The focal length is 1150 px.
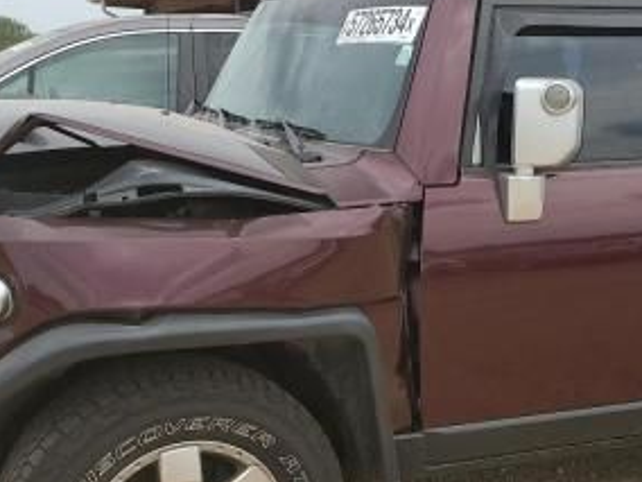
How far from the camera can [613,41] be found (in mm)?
3440

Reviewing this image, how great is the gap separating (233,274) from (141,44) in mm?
4037

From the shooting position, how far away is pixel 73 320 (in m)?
2.85

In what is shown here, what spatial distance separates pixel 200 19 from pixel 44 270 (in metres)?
4.21

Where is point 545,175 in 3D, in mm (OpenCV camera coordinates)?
(637, -187, 3238)

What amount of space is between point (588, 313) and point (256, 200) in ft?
3.46

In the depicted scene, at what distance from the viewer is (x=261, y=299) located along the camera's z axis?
2987 mm

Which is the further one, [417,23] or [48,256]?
[417,23]

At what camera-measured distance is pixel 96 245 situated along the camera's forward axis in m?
2.84

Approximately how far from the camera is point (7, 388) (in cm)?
277

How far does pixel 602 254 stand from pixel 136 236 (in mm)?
1333

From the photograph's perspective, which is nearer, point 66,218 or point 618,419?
point 66,218

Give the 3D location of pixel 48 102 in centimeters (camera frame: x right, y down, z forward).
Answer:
(-74, -37, 331)

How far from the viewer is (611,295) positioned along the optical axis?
335 centimetres

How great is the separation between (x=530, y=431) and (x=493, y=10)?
1239mm

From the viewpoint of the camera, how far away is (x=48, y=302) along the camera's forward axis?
2.81 meters

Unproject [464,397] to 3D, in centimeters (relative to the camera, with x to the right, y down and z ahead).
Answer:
(41, 45, 328)

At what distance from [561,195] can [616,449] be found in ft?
2.93

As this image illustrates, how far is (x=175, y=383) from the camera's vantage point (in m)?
2.95

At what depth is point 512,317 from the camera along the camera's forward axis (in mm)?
3251

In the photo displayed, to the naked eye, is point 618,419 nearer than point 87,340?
No
